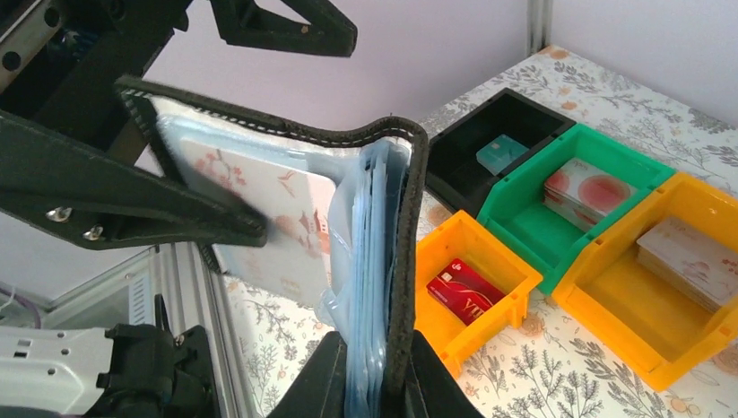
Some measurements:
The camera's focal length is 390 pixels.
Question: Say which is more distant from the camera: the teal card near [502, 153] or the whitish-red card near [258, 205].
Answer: teal card

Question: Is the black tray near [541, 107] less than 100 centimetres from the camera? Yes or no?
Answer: Yes

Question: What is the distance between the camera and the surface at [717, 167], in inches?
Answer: 18.4

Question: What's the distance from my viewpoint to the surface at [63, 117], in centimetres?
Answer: 13.7

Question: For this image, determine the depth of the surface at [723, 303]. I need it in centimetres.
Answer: 35.3

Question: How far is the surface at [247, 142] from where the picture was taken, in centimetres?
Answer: 10.9

